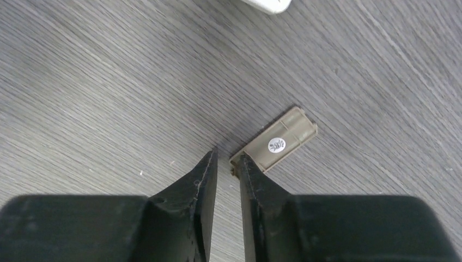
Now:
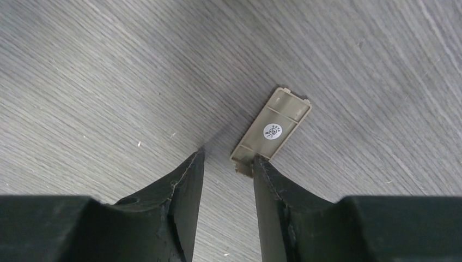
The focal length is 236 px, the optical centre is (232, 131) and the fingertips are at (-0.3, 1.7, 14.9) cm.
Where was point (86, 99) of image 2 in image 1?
[91, 135]
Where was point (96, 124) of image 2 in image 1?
[100, 157]
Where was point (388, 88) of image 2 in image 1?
[367, 107]
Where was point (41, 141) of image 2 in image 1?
[50, 176]
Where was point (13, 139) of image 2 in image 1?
[24, 176]
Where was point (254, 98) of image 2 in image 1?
[244, 125]
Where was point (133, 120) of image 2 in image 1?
[135, 152]
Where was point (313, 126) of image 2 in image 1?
[302, 146]
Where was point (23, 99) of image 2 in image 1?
[33, 139]
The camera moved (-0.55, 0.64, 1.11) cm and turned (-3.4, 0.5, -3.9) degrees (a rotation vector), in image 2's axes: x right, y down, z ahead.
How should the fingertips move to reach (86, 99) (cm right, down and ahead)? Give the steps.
Same point in image 1: (91, 135)
Lens distortion: small, but the point shifts too little to triangulate reliably
Estimated depth ≈ 13.0 cm
Right of the camera = (x - centre x) × depth / focal length = (86 - 232) × 13.0 / 236 = -8.0 cm
Down from the camera = (y - centre y) × depth / focal length = (99 - 131) × 13.0 / 236 = -1.8 cm
Offset = (right, down, depth) - fingertips = (-8.0, -1.8, 13.0) - (-0.3, 1.7, 14.9) = (-7.7, -3.5, -1.9) cm
Between the fingers? no
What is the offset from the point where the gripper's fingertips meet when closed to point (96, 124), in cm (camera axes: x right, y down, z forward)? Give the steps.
Same point in image 1: (100, 157)
Lens distortion: small
With the camera's turn undone = (100, 157) rotated by (3.4, -0.5, 3.9) degrees = (97, 134)
Disparity in y = 134 - 124 = 10 px
Pixels from centre = 134 - 131 = 3 px
Depth = (focal length × move down - pixels from centre × move ahead) / disparity = (236 × 0.64 - 3 × 1.11) / 10 = (151.04 - 3.33) / 10 = 147.71 / 10 = 14.8 cm
Right of the camera = (x - centre x) × depth / focal length = (96 - 232) × 14.8 / 236 = -8.5 cm
Down from the camera = (y - centre y) × depth / focal length = (124 - 131) × 14.8 / 236 = -0.4 cm
Offset = (right, down, depth) - fingertips = (-8.5, -0.4, 14.8) - (-0.3, 1.7, 14.9) = (-8.2, -2.1, -0.1) cm
Between the fingers? no
